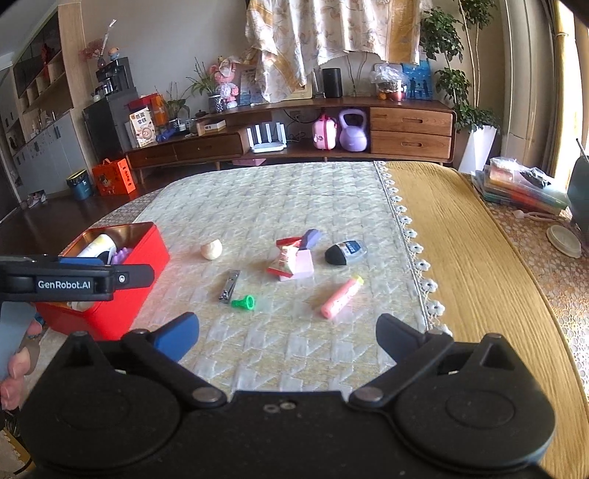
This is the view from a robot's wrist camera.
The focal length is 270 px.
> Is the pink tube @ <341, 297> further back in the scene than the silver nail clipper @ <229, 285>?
no
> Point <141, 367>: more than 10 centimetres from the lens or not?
no
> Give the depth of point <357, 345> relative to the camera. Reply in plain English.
24.6 centimetres or so.
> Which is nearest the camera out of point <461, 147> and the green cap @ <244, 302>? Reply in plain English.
The green cap @ <244, 302>, I think.
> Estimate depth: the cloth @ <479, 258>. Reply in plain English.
Looks like 31.0 centimetres.
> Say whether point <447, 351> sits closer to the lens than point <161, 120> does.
yes
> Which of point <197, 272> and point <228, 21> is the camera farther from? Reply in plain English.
point <228, 21>
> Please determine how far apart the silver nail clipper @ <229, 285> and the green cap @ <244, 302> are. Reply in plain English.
About 4.6 centimetres apart.
